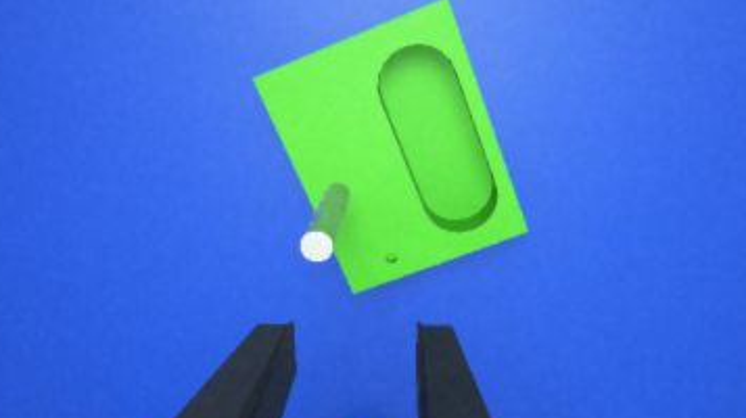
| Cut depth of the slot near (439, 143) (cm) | 1.7 |
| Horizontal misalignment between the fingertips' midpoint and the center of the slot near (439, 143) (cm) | 3.2 |
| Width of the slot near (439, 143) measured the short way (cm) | 3.2 |
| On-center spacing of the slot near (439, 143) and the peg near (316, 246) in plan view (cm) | 4.8 |
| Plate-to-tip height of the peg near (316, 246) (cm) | 5.9 |
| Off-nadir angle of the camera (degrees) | 19 |
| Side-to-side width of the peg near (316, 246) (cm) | 1.1 |
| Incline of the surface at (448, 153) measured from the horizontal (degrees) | 0 |
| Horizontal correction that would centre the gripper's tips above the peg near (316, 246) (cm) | 1.8 |
